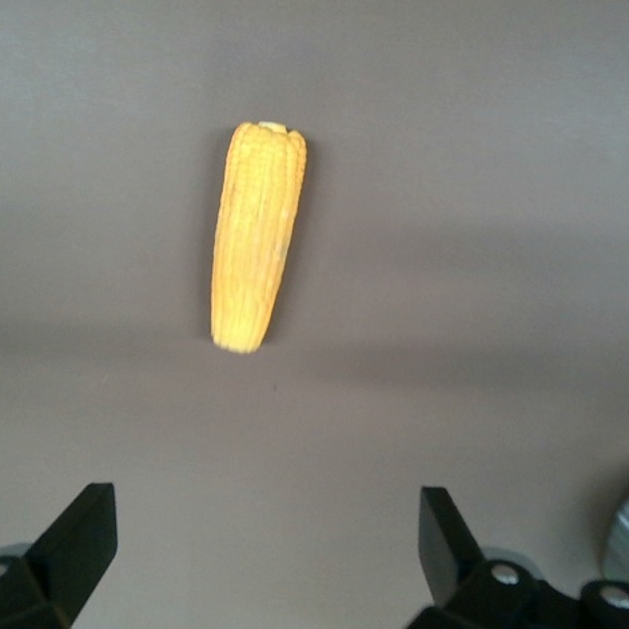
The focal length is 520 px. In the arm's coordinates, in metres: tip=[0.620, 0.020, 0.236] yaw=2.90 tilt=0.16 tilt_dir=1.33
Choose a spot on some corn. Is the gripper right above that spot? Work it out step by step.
Corn: pixel (266, 158)
Spot straight below the gripper: (288, 305)
Offset right in the picture ≈ -0.011 m
Offset up in the picture ≈ 0.106 m
Picture right, in the arm's axes = (cos(yaw), sin(yaw)) = (cos(2.90), sin(2.90)) = (-0.971, 0.239)
Picture up, in the arm's axes = (-sin(yaw), cos(yaw)) = (-0.239, -0.971)
Move = offset right · picture right + offset up · picture up = -0.011 · (-0.971, 0.239) + 0.106 · (-0.239, -0.971) = (-0.015, -0.106) m
Target = tip + move = (0.620, 0.020) + (-0.015, -0.106) = (0.605, -0.086) m
Length of the move = √((-0.015)² + (-0.106)²) = 0.107 m
Lined up (within 0.02 m)? 0.107 ≥ 0.02, so no
